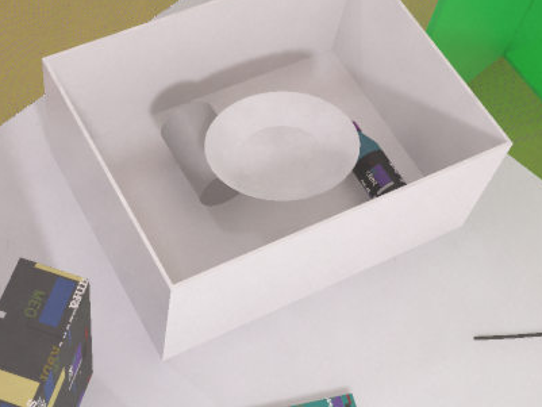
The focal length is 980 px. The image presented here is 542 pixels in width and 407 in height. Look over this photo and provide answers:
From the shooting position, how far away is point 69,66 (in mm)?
1047

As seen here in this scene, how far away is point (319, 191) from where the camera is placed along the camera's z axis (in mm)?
1031

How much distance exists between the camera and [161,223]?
1.128 m

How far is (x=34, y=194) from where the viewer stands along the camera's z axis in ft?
3.699

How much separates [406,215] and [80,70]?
0.385m

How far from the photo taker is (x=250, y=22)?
1.158m

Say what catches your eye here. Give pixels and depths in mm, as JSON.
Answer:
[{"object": "box", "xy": [23, 388], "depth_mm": 780}, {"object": "plate", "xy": [281, 146], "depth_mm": 1102}]

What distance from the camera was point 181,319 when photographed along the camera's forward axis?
97.3 cm

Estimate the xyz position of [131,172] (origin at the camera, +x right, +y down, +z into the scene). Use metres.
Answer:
(-0.165, -0.037, 1.159)

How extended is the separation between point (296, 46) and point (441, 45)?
25.62 inches

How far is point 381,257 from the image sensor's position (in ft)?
3.718

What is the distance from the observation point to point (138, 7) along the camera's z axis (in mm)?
2164

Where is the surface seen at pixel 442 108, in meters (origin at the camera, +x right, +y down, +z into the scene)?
(0.193, -0.106, 1.129)
